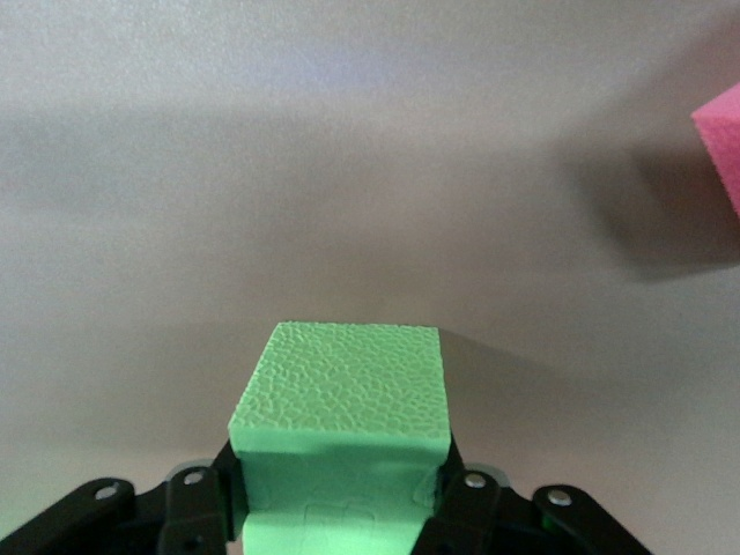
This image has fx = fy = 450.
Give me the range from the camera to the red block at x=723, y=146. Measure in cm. about 13.3 cm
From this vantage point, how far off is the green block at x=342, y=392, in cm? about 13.3 cm
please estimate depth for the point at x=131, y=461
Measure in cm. about 20.7 cm
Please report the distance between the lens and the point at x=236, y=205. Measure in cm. about 15.6 cm
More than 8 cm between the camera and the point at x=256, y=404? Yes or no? yes
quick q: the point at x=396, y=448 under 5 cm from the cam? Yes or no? no
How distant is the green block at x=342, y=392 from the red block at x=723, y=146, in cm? about 13.5 cm
